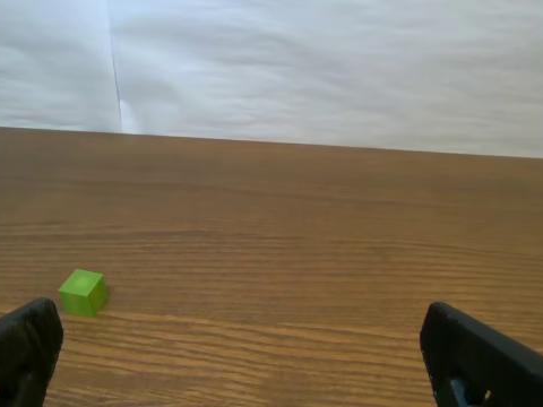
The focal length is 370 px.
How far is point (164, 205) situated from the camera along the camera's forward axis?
0.447 m

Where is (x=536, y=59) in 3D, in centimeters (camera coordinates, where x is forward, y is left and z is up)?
(57.0, -38.5, 21.0)

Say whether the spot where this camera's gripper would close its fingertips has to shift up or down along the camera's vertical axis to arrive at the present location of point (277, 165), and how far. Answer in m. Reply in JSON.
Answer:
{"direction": "up", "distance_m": 0.087}

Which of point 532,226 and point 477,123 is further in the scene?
point 477,123

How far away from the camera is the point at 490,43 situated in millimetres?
556

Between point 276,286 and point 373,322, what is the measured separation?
9.0cm

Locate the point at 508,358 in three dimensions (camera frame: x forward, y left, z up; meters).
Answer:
(0.071, -0.044, -0.029)

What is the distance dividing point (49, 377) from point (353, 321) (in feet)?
0.890

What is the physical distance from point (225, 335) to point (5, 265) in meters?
0.229

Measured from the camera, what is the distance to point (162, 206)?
0.444 m

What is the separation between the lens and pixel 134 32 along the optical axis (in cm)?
53.6

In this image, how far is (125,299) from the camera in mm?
316

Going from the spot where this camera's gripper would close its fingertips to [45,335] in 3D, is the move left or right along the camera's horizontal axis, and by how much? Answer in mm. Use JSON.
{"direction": "left", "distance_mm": 48}

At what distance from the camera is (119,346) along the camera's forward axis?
0.275m

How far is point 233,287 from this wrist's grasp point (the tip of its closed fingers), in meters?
0.252

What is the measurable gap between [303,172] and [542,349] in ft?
1.097

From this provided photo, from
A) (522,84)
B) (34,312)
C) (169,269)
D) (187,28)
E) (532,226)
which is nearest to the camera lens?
(34,312)

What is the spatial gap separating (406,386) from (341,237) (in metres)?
0.177

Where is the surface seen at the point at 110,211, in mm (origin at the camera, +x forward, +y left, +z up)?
(425, 192, -10)

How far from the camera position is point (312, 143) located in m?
0.638

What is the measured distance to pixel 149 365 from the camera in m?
0.265

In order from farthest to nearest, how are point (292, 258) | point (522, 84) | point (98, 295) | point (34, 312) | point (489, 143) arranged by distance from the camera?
point (489, 143)
point (522, 84)
point (292, 258)
point (98, 295)
point (34, 312)

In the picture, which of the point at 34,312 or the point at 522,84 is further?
the point at 522,84

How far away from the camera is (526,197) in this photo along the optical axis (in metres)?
0.542

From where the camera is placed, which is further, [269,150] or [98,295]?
[269,150]

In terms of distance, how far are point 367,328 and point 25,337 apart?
28.6cm

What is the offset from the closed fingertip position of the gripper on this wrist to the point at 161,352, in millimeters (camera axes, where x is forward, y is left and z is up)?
(179, 77, -85)
